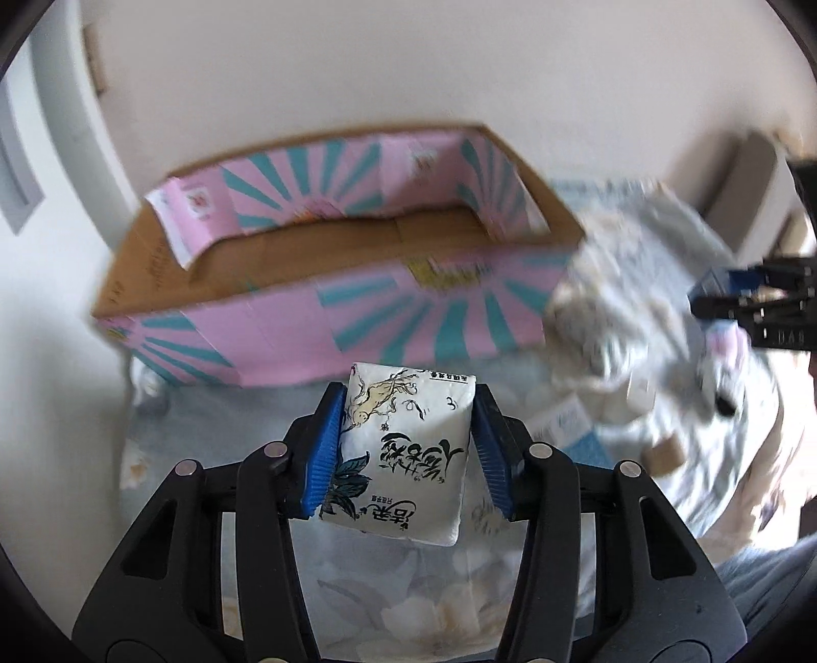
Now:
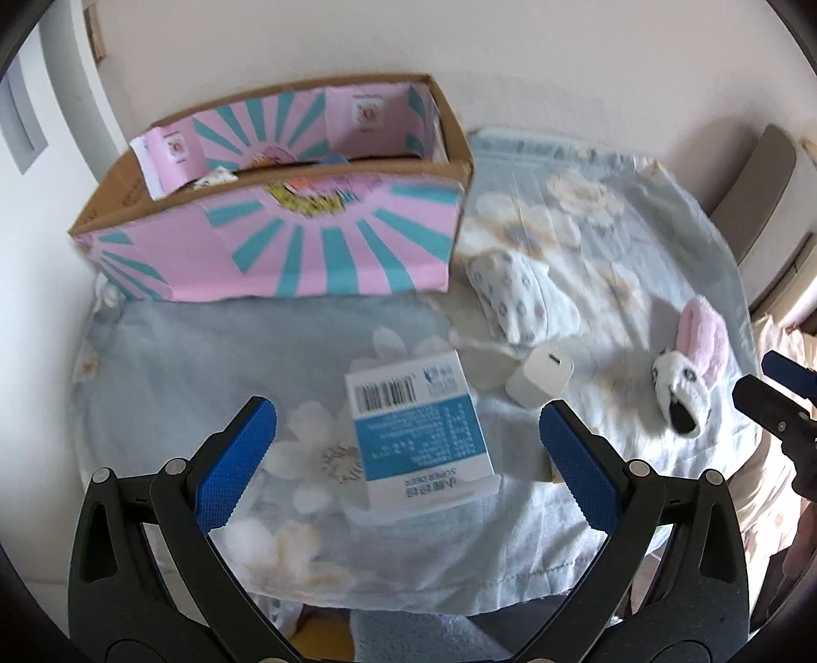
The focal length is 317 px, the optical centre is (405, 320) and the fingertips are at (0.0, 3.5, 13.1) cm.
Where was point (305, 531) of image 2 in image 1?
[469, 589]
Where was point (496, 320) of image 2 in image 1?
[589, 361]
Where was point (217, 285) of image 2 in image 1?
[305, 366]
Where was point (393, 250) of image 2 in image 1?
[505, 313]
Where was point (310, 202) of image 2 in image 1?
[448, 278]
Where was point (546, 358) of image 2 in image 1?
[638, 386]
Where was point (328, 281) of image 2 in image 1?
[435, 349]
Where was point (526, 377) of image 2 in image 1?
[627, 405]
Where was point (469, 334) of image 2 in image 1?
[567, 377]
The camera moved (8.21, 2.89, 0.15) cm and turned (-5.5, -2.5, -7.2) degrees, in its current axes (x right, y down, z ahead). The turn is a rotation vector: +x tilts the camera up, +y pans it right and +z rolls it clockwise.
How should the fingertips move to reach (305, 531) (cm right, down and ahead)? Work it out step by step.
In image 1: (469, 589)
Lens distortion: too large to triangulate
Depth ~ 14.5 cm
Right of the camera ~ -5.8 cm
Down from the camera ~ 12.2 cm
From the fingertips = (right, down, depth) - fingertips = (-5.8, 12.2, 14.5) - (0.0, 3.5, 13.1) = (-5.8, 8.7, 1.4) cm
Would the fingertips close on that exact spot? no
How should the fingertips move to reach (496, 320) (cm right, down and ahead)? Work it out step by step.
In image 1: (589, 361)
Lens distortion: too large to triangulate
Depth ~ 21.5 cm
Right of the camera = (x - centre x) * depth / focal length = (496 - 405) * 21.5 / 317 = 6.2 cm
Down from the camera = (y - centre y) * depth / focal length = (320 - 320) * 21.5 / 317 = 0.0 cm
From the fingertips = (right, down, depth) - fingertips = (6.2, 0.0, 21.5) - (0.0, 3.5, 13.1) = (6.2, -3.5, 8.4) cm
Would the fingertips close on that exact spot? no
